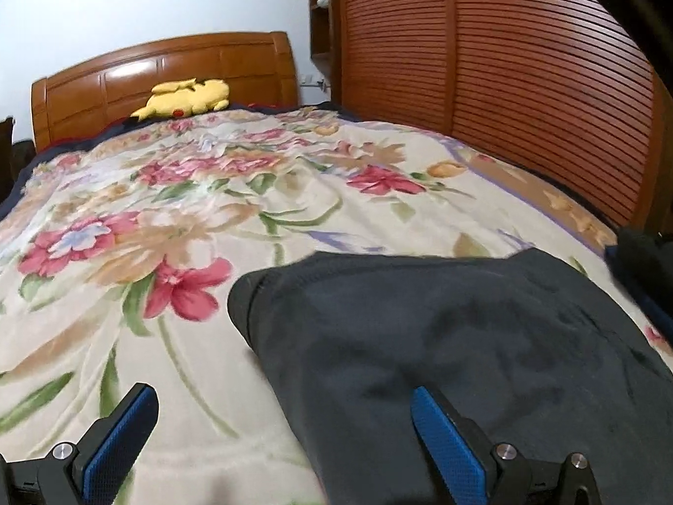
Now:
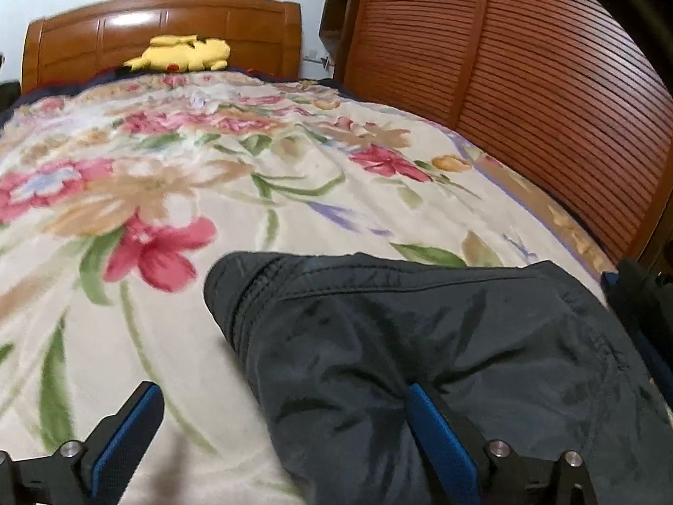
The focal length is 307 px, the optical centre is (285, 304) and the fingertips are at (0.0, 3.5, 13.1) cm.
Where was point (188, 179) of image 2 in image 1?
[205, 225]
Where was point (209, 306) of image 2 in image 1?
[233, 320]
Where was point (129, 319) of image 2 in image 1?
[167, 344]
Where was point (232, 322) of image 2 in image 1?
[247, 326]
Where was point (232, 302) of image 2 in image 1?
[245, 309]
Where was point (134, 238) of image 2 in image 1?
[165, 281]
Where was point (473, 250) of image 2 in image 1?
[464, 250]
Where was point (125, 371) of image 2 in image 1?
[167, 383]
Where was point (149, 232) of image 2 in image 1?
[177, 275]
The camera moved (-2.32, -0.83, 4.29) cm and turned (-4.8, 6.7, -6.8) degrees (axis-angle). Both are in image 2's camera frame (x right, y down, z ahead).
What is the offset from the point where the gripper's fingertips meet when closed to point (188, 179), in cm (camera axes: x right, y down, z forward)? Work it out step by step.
In image 1: (205, 225)
Lens distortion: too large to triangulate
Estimated depth ≈ 28.7 cm
Right of the camera ≈ -9.9 cm
Down from the camera ≈ -12.8 cm
From the fingertips = (right, down, depth) - fingertips = (-9.9, -12.8, 28.7) - (0.0, 3.5, 13.1) = (-9.9, -16.3, 15.6) cm
Between the fingers? no
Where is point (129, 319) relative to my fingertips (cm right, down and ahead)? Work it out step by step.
In image 1: (167, 344)
Lens distortion: too large to triangulate
Estimated depth ≈ 16.0 cm
Right of the camera ≈ -9.0 cm
Down from the camera ≈ 0.9 cm
From the fingertips = (right, down, depth) - fingertips = (-9.0, 0.9, 16.0) - (0.0, 3.5, 13.1) = (-9.0, -2.6, 2.9) cm
Between the fingers? no
